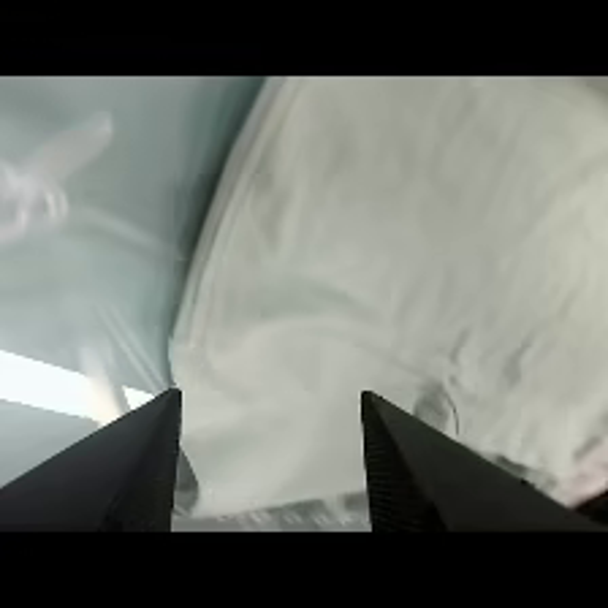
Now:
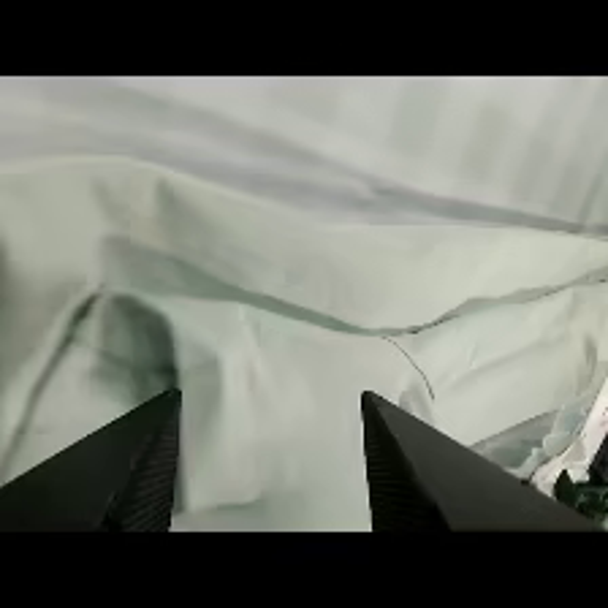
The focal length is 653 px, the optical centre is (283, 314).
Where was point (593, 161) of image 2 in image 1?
out of view
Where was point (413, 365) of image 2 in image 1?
out of view
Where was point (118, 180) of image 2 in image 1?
out of view
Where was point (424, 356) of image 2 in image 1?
out of view
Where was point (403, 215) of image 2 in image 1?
out of view
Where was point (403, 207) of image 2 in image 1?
out of view
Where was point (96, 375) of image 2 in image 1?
out of view
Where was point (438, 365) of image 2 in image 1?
out of view
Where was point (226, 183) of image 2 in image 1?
out of view
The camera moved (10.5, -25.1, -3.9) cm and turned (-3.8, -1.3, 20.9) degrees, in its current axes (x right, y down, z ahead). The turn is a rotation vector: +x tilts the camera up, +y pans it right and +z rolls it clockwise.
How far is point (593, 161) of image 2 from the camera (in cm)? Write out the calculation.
In image 1: out of view, so can't triangulate
Depth ≈ 48.0 cm
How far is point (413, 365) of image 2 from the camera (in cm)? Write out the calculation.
In image 1: out of view, so can't triangulate
Depth ≈ 40.0 cm
